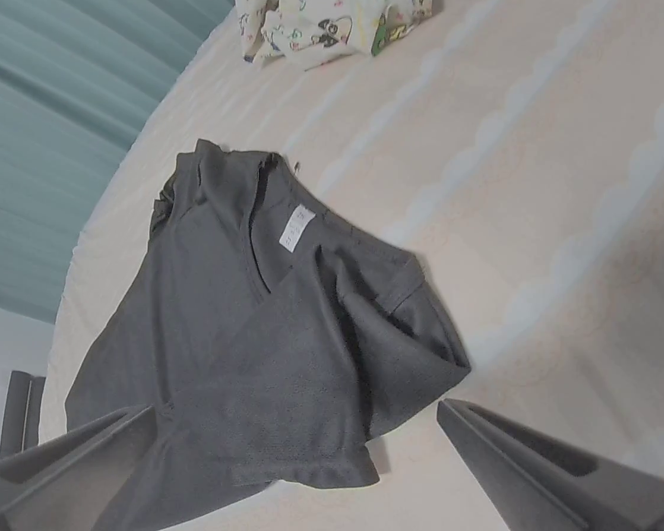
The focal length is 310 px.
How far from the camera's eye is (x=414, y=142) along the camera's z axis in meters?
0.186

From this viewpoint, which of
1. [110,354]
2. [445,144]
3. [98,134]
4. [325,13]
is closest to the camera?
[445,144]

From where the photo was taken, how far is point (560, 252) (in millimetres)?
119

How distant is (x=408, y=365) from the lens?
134 mm

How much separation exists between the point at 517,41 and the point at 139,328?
0.454 m

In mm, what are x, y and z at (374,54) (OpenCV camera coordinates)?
(42, -183, 239)

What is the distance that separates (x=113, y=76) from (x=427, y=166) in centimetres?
161.9

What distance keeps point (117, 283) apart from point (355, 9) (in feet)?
1.789

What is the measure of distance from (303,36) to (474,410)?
358mm

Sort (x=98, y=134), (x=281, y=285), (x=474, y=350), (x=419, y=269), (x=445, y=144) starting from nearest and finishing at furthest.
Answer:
(x=474, y=350) → (x=419, y=269) → (x=445, y=144) → (x=281, y=285) → (x=98, y=134)

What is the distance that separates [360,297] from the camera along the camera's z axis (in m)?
0.160

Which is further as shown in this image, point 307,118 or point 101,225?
point 101,225

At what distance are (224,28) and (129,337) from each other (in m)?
0.926

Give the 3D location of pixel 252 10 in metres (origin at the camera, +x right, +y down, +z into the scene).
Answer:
(-0.091, -0.321, 0.307)

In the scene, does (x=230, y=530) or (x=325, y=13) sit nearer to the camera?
(x=230, y=530)

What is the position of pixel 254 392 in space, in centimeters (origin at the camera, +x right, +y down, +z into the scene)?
(-4.8, 8.1, 18.4)

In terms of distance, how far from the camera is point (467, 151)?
16.1 cm

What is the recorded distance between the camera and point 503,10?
0.170m

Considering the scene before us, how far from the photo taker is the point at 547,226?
12.5cm

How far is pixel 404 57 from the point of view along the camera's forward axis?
0.711 ft

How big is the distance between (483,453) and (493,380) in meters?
0.058

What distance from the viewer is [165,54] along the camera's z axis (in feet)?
3.690

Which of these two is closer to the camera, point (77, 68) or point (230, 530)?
point (230, 530)
